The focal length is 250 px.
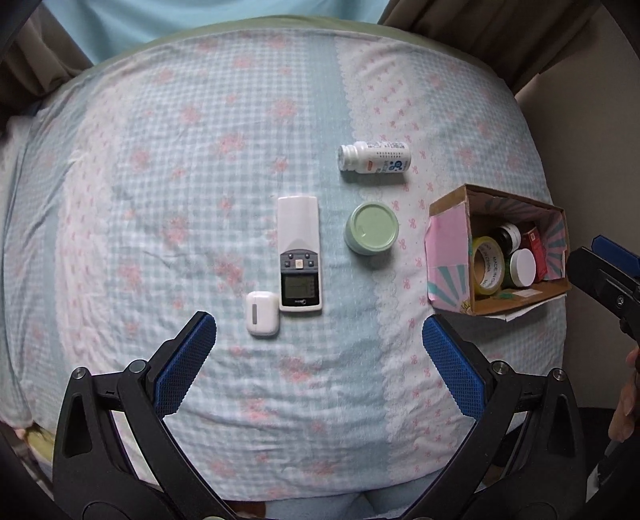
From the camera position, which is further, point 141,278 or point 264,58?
point 264,58

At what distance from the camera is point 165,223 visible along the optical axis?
1.073 feet

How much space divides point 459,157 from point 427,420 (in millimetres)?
503

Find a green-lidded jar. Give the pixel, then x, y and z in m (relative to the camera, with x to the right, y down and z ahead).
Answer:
(371,233), at (0.070, -0.019, 0.332)

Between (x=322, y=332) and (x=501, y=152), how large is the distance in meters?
0.559

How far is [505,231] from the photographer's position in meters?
0.356

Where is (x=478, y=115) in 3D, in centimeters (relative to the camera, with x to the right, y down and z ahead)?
(38.8, -32.4, 44.7)

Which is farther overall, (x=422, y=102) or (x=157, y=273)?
(x=422, y=102)

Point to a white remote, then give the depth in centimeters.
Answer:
[299,254], 33.9 centimeters

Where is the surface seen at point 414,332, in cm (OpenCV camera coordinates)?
(14.8, 13.4, 35.3)

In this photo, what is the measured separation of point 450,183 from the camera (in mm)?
402

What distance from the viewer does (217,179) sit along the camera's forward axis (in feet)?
1.147

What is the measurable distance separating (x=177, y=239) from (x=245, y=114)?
23.9cm

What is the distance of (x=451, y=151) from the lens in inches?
16.34

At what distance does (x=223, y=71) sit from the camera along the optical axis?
0.375 meters

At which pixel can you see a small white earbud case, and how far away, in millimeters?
(262, 313), 321 millimeters

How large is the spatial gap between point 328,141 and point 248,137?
13.2 cm

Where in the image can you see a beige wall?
[592,132]

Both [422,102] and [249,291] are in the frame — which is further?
[422,102]

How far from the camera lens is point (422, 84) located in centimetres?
43.6

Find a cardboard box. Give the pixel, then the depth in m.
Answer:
(447, 256), 0.332 m

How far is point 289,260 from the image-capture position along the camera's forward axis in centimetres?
33.6
